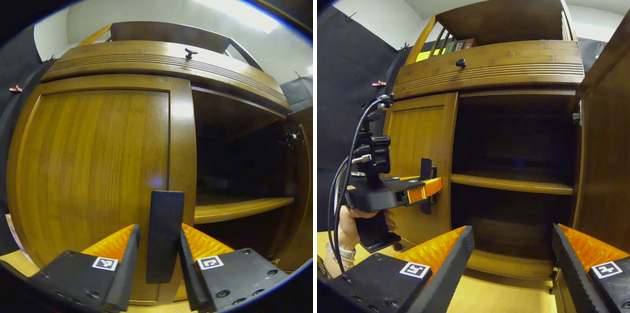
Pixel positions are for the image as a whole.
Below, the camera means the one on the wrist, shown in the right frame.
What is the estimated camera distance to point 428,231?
1.504 feet

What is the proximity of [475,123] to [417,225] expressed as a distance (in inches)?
20.55

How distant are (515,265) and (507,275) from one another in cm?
5.1

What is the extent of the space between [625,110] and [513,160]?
0.570m

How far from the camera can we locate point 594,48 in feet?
2.414

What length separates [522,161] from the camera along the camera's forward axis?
67.7 cm

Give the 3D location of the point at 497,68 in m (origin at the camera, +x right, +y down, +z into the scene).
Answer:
(0.048, -0.237, 0.362)

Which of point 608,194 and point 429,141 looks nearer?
point 608,194

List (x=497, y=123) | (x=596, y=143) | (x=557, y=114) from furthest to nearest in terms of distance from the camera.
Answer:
(x=497, y=123), (x=557, y=114), (x=596, y=143)

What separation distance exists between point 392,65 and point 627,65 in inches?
57.59

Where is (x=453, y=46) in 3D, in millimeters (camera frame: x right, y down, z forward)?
(-137, -625, 714)

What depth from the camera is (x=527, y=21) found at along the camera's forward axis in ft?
1.803

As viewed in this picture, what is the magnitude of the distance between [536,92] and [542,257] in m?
0.539

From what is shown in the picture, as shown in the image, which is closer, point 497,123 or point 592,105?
point 592,105

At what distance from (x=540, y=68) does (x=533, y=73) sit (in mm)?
24

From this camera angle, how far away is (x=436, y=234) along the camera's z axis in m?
0.445

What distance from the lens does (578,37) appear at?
792mm

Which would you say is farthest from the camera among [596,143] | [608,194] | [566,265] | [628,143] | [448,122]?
[448,122]

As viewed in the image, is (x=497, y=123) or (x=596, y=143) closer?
(x=596, y=143)

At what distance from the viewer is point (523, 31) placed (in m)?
0.641

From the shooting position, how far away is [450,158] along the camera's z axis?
413 millimetres

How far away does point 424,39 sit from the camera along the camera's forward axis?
587 mm

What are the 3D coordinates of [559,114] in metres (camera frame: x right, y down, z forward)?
(0.291, -0.164, 0.525)
